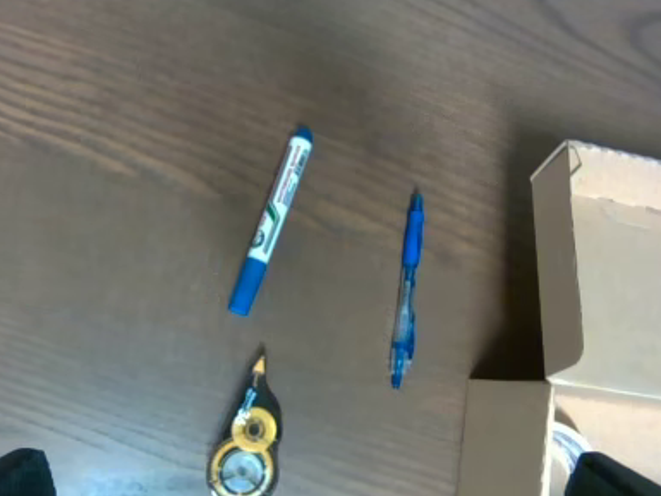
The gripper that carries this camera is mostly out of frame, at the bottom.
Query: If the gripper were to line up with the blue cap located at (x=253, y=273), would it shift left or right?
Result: left
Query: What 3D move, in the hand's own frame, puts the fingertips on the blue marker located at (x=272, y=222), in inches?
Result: left: 0.9 inches, down: 2.3 inches, forward: 11.5 inches
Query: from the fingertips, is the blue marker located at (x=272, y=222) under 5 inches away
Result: no
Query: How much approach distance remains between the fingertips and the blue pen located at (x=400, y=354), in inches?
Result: 10.4 inches
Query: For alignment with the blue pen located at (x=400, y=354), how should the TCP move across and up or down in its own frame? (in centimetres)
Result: right: 6.8 centimetres, down: 14.7 centimetres
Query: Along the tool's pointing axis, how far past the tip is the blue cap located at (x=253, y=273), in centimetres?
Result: 27.2 centimetres
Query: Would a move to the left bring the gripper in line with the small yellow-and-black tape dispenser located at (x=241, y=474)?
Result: yes
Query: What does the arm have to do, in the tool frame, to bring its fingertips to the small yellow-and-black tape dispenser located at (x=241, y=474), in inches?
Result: left: 1.6 inches, down: 7.8 inches, forward: 7.8 inches
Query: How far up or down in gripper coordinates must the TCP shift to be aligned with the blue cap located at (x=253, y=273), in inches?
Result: down: 3.5 inches
